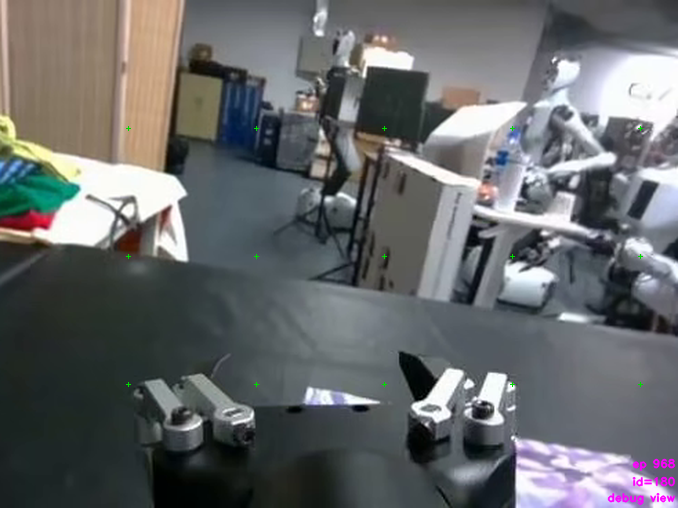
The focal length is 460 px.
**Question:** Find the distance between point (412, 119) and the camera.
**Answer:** 2.19 m

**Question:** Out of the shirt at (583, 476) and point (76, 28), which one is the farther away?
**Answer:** Point (76, 28)

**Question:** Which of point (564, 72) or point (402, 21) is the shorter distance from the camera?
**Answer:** Point (564, 72)

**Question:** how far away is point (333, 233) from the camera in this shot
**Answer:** 3.64 m

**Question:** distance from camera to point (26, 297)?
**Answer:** 0.46 m

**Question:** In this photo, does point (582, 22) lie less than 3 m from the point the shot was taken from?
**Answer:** No

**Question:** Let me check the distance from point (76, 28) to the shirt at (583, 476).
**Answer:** 2.24 m

